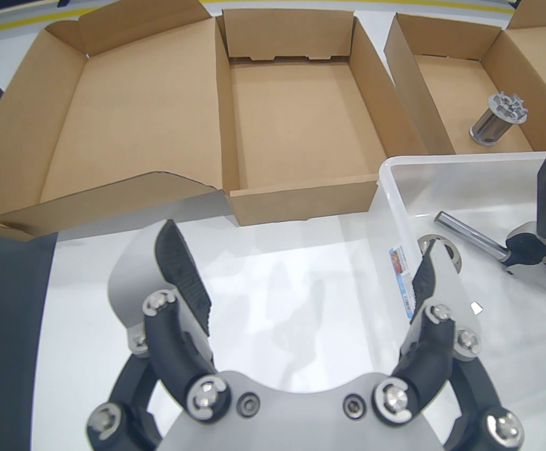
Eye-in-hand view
Between point (452, 450) and the rod @ (464, 231), the distance is 11.3 inches.
A straight line from point (536, 3) to point (525, 271) would be 18.3 inches long.
From the lens, the rod @ (464, 231) is about 11.0 inches away.
Straight-line distance, point (305, 275) to point (106, 104): 12.4 inches.
In camera coordinates, point (534, 243) has a depth of 9.4 inches.
When point (106, 104) and point (525, 271) are compared by camera distance, the farther is point (106, 104).
For point (536, 3) versus point (452, 450), the deeper object is point (536, 3).
